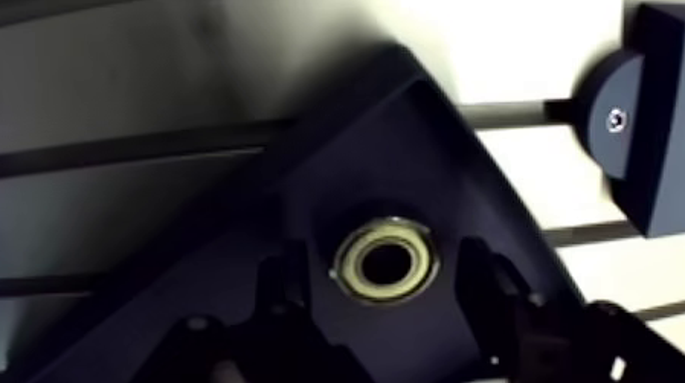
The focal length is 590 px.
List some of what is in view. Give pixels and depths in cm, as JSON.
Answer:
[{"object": "dark block", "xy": [679, 139], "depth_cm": 16.1}]

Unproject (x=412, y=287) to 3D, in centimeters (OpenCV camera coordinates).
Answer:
(2.2, 3.0, 18.2)

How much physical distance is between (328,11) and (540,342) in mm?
102

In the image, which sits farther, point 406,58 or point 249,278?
point 249,278

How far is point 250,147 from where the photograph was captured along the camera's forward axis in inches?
6.95

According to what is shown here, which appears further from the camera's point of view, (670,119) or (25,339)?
(25,339)

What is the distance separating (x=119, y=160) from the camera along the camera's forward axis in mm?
174

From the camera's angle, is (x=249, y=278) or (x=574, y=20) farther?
(x=249, y=278)

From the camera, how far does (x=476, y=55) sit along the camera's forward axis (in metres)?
0.169

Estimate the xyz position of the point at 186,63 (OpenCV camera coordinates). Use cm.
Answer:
(-4.4, -3.7, 16.0)

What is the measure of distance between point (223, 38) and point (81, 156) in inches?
2.45

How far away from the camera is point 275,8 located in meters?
0.155

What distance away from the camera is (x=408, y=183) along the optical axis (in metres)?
0.182

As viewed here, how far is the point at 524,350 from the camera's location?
0.111 m

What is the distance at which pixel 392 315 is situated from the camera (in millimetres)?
207

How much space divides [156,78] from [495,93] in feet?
0.332

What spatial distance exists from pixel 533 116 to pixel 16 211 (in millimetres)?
177

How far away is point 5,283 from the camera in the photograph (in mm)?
195
